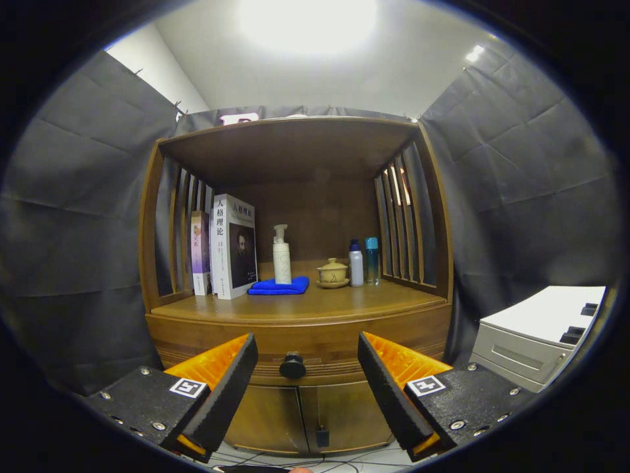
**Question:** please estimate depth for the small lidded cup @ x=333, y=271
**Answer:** Around 53.8cm.

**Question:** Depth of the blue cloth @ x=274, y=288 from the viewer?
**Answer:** Looks like 49.4cm.

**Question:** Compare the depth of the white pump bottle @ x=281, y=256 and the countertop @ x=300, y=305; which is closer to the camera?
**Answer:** The countertop is the nearer one.

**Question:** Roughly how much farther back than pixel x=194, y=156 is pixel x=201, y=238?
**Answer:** Something like 6.9cm.

